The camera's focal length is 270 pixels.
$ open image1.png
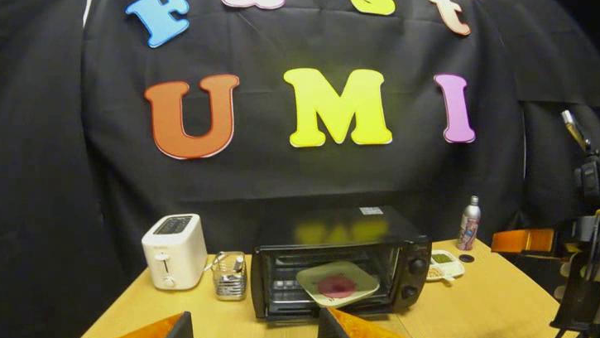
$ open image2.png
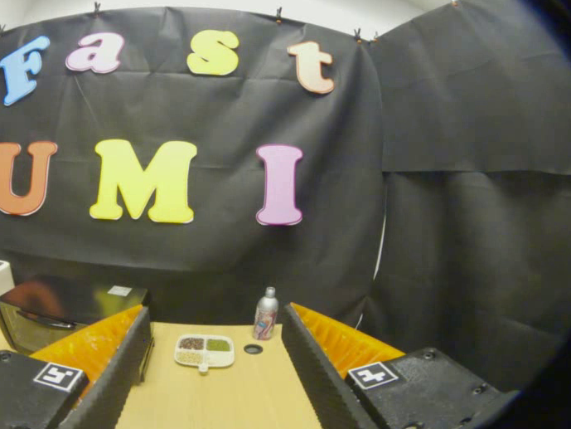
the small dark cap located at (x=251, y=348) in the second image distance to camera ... 0.673 metres.
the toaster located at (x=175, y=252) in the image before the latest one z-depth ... 0.494 metres.
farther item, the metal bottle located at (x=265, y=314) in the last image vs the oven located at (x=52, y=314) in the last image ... The metal bottle.
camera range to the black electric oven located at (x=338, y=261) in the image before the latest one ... 0.551 metres.
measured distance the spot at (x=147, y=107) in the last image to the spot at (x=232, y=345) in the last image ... 0.896 metres.
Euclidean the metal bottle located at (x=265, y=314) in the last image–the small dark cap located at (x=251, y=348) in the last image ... 0.123 metres.
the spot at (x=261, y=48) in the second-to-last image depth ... 0.771 metres.
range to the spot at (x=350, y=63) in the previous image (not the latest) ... 0.818 metres.
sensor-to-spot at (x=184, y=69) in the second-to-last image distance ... 0.745 metres.
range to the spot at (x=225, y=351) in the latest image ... 0.626 metres.
